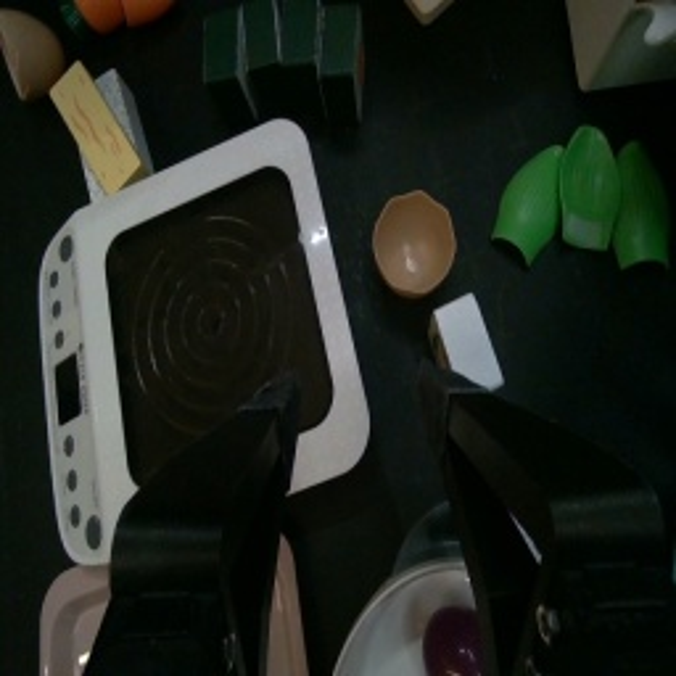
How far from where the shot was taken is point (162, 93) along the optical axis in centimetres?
29.8

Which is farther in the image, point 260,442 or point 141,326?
point 141,326

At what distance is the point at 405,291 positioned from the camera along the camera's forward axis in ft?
0.724

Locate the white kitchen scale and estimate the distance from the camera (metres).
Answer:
(186,331), 0.227 metres

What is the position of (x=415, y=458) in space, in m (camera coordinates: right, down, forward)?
(0.043, 0.049, 0.229)

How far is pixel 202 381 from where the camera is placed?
222mm

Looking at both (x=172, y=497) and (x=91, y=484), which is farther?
(x=91, y=484)

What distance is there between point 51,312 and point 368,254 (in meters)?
0.194

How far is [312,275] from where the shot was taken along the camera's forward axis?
0.221 m

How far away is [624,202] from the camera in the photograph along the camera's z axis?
8.95 inches

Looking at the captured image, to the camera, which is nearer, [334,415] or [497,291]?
[334,415]

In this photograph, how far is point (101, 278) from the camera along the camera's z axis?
23.9 cm

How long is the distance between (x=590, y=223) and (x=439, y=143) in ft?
0.305

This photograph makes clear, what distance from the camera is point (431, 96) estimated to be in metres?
0.266

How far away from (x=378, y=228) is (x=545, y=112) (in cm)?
12.3

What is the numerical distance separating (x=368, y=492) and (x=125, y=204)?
18.9cm

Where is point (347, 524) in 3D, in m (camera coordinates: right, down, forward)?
(0.005, 0.076, 0.228)

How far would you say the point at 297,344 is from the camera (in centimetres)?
21.7
